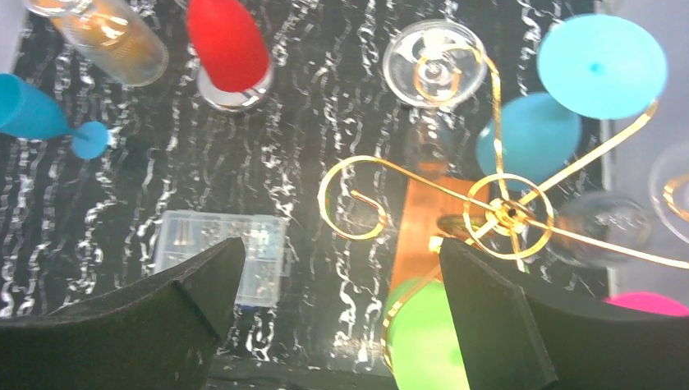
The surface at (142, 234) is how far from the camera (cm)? 61.5
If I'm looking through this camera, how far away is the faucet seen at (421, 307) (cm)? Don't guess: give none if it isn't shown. none
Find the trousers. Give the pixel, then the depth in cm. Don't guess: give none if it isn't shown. none
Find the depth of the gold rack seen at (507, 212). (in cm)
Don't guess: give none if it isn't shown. 23.2
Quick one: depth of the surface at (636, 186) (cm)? 50.0
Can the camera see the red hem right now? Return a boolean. false
